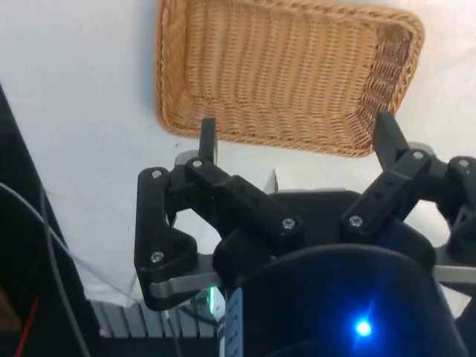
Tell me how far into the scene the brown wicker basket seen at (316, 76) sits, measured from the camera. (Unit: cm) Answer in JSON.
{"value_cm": 58.7}
